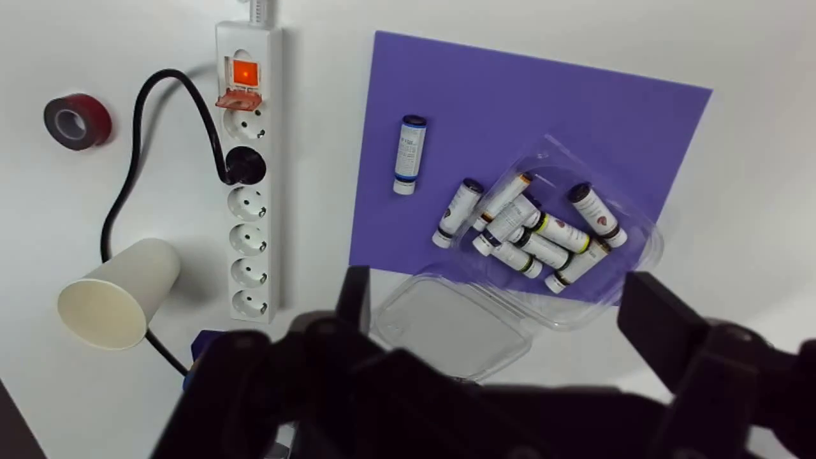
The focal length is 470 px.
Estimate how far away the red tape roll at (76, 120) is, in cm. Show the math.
Physical size ≈ 5.3 cm
Edge pixels: (71, 94), (85, 149)
Size in the image = √((85 − 71)² + (149 − 94)²) = 57 px
Depth = focal length × physical size / size in the image = 470 × 5.3 / 57 = 43.7 cm
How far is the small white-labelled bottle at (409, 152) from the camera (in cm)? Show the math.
Physical size ≈ 8.2 cm
Edge pixels: (403, 195), (415, 115)
Size in the image = √((415 − 403)² + (195 − 115)²) = 81 px
Depth = focal length × physical size / size in the image = 470 × 8.2 / 81 = 47.6 cm
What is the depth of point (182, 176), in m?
0.51
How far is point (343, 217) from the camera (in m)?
0.52
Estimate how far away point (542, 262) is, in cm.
53.0
